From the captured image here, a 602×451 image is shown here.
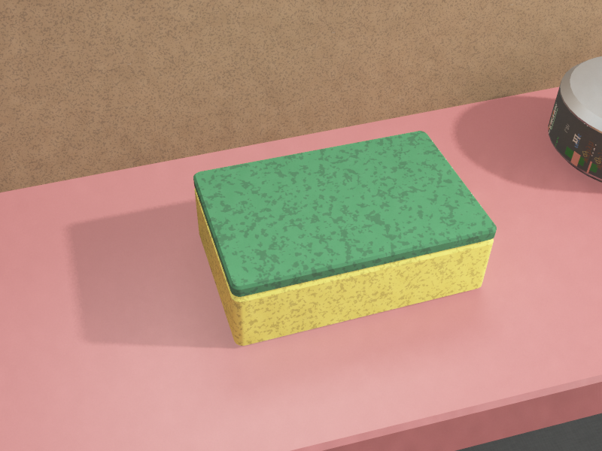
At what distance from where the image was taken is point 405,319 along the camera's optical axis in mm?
322

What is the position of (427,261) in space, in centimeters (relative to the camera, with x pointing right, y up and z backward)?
(5.2, -1.5, -30.8)

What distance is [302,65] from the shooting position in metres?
0.386

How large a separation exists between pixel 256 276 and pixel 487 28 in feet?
0.698

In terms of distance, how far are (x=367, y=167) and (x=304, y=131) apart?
8.7 centimetres

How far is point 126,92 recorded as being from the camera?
1.192ft

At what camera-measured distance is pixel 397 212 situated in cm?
31.6

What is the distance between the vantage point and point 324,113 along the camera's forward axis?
41.2cm

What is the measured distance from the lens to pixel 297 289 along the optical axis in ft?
0.966

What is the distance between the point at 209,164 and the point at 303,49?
0.077m

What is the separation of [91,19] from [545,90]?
27.0cm

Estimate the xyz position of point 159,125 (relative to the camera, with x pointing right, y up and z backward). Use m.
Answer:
(-0.072, 0.051, -0.382)

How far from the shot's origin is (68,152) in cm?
37.5

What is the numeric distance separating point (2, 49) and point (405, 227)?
7.54 inches

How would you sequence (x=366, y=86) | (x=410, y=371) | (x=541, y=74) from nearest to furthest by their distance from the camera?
(x=410, y=371)
(x=366, y=86)
(x=541, y=74)

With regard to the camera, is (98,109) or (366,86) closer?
(98,109)

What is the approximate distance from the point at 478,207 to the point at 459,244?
0.022 meters

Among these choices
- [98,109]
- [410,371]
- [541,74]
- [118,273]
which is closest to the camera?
[410,371]

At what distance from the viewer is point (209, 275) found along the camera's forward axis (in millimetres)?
338

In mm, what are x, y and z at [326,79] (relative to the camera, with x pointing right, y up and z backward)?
(13, 77, -397)

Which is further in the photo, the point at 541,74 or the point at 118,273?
the point at 541,74

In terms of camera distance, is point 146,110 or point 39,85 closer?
point 39,85

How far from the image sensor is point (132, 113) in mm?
372
